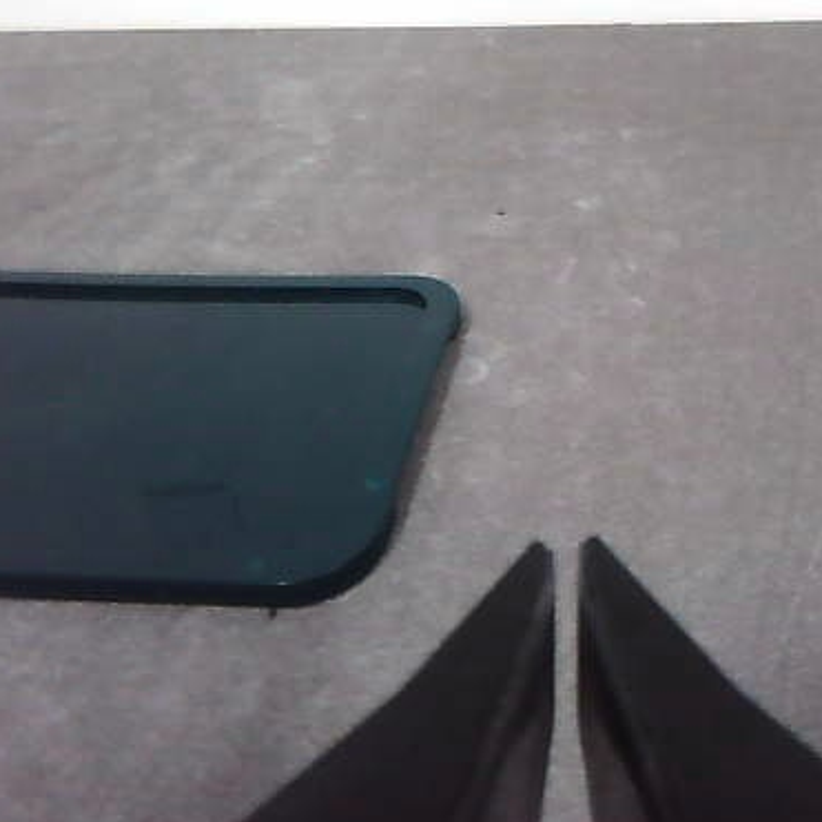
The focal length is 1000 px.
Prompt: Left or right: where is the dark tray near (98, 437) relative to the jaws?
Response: left

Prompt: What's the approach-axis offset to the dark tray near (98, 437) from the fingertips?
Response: around 192 mm

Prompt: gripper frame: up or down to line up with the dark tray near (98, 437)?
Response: down

